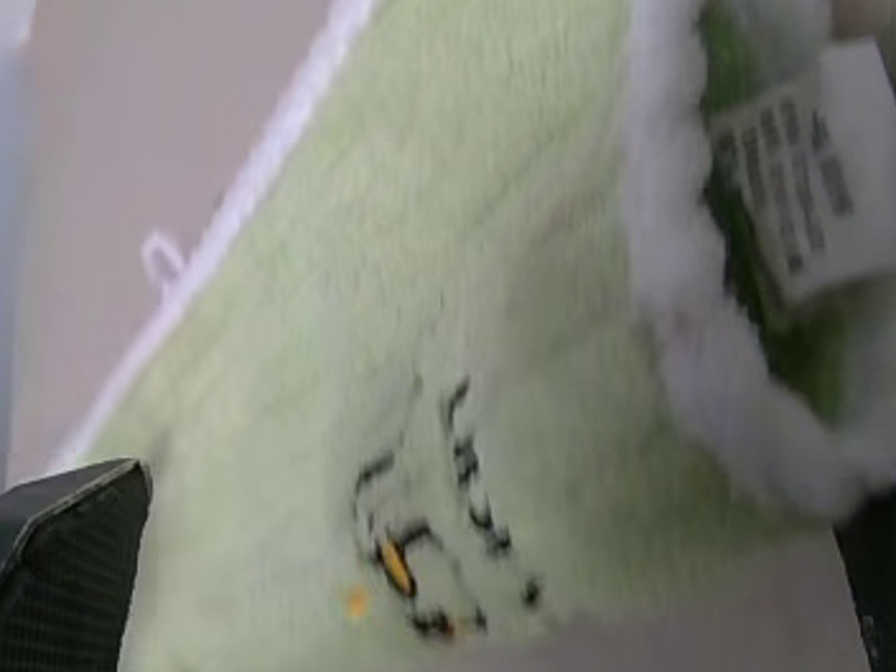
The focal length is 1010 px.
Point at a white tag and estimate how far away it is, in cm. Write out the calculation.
Location: (823, 184)
Edge pixels: (789, 80), (849, 282)
Span in the image = √((849 - 789)² + (282 - 80)²) = 211 px
Actual span ≈ 1.8 cm
Distance = focal length × actual span / span in the image = 1010 × 1.8 / 211 = 8.6 cm
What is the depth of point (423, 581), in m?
0.125
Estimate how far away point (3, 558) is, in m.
0.071
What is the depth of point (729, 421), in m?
0.078
